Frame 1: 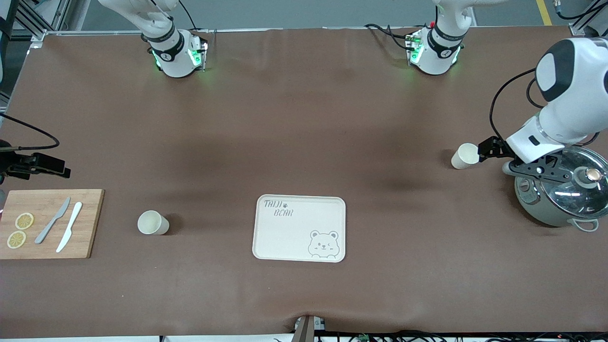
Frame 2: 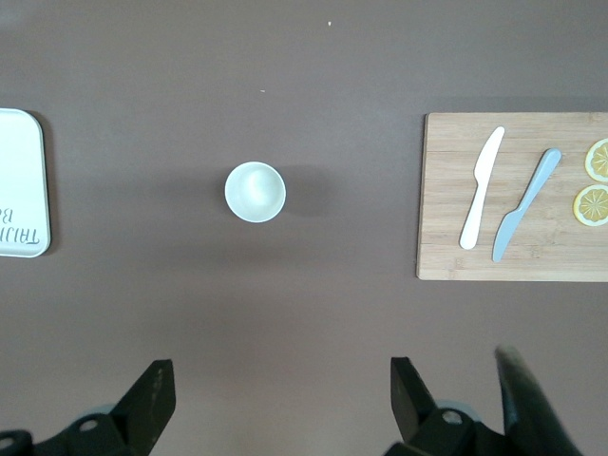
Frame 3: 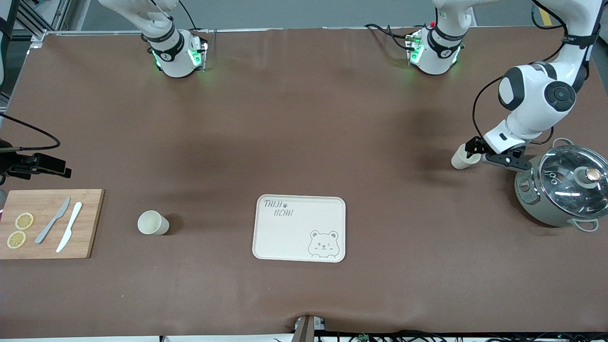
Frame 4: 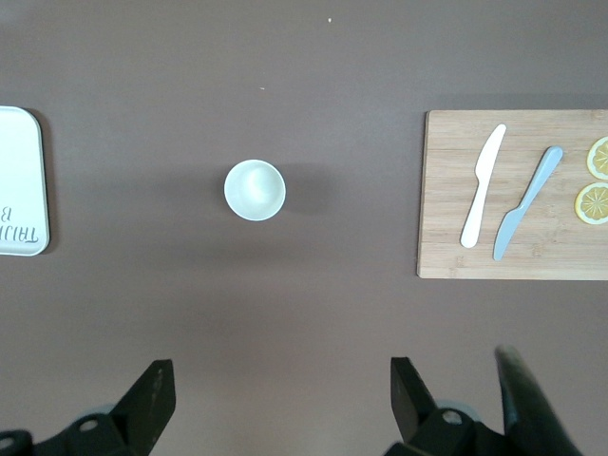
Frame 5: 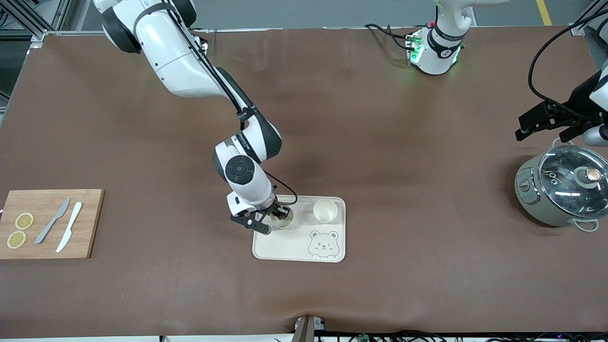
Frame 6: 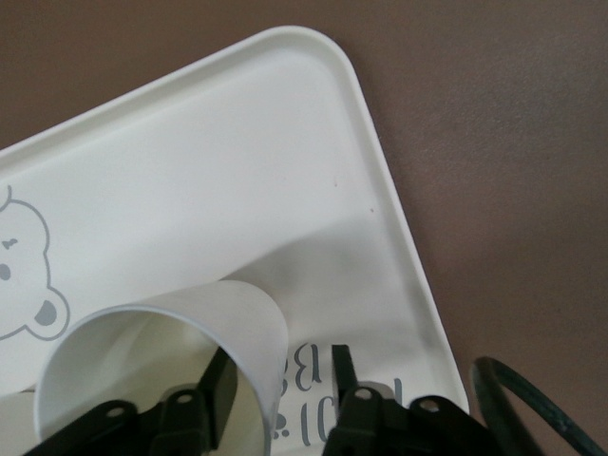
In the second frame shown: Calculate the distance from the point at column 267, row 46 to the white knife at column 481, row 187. around 14.0 inches
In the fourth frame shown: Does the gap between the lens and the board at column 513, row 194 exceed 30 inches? no
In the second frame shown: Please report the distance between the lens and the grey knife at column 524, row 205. around 20.3 inches
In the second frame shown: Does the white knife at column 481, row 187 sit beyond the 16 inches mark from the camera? yes
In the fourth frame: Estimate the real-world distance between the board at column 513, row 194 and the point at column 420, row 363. around 11.4 inches
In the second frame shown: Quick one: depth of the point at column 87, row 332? around 23.4 inches
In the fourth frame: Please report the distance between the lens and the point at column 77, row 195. around 21.7 inches
